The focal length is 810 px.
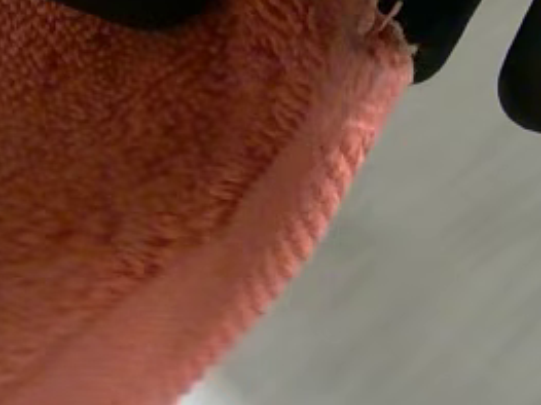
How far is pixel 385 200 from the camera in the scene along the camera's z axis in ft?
1.84

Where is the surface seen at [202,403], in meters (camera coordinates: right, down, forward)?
(-0.049, 0.145, 0.615)

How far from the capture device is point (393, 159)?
21.80 inches

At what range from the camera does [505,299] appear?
0.56 metres

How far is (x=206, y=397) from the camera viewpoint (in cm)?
62.2

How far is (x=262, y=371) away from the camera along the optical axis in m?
0.61

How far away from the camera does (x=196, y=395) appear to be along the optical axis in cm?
61.8

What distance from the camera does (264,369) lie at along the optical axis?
612 millimetres

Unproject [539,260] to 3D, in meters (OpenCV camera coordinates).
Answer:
(0.183, 0.039, 0.552)

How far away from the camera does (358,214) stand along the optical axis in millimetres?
568

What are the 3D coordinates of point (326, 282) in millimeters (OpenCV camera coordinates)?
(40, 56, 585)

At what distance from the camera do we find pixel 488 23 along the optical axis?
51.8 centimetres
